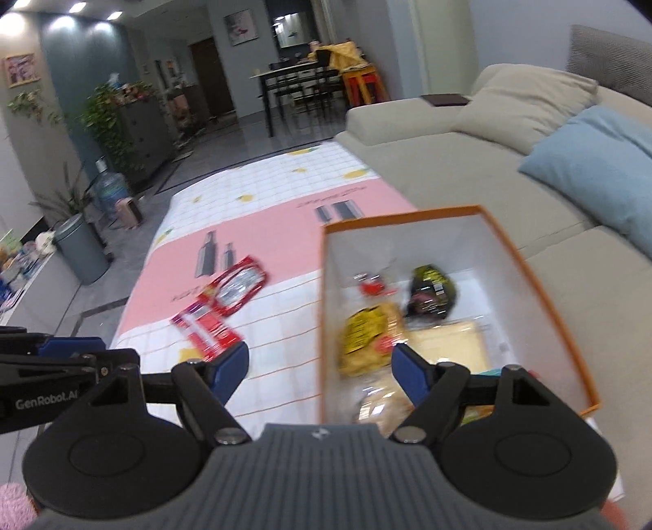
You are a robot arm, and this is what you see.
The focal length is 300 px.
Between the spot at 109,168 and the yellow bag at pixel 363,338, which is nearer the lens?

the yellow bag at pixel 363,338

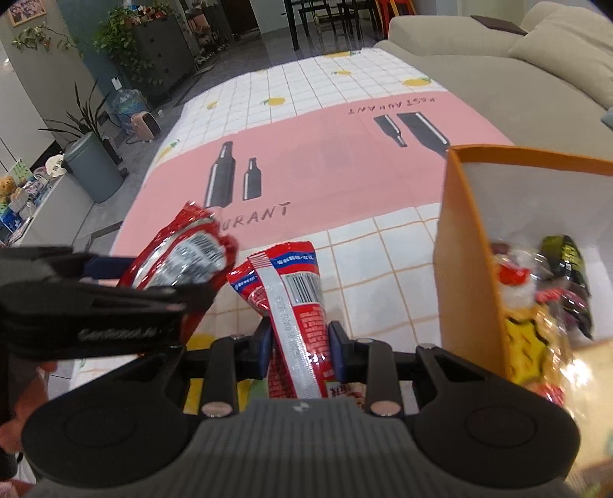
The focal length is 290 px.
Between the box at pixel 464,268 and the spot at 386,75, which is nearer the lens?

the box at pixel 464,268

